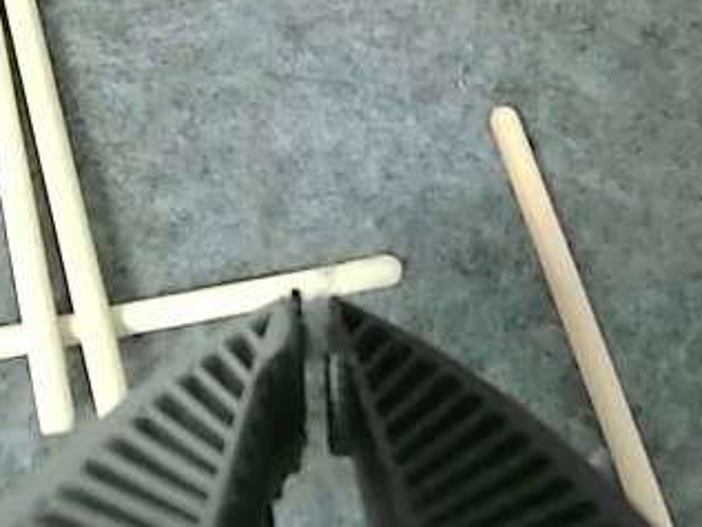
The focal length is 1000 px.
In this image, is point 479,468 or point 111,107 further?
point 111,107

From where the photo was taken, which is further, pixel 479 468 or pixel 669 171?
pixel 669 171

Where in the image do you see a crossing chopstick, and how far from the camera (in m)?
(40,335), 0.177 m

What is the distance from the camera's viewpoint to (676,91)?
19.0 centimetres

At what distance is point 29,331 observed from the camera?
0.178 m

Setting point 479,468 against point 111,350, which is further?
point 111,350

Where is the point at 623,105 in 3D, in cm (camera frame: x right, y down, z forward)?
(5.3, -3.1, 19.0)

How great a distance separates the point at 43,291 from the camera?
0.179 metres

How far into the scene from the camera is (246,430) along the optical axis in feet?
0.351

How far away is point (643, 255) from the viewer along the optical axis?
0.184m

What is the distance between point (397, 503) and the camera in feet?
0.317

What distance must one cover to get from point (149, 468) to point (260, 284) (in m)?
0.084

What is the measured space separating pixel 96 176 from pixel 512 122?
79 mm

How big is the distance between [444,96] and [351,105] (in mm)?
18

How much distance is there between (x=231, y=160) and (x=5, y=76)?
0.147 ft

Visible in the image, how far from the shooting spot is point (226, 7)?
7.71 inches

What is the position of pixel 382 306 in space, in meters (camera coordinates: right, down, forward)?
(0.006, 0.008, 0.186)

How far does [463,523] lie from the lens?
9.2 centimetres
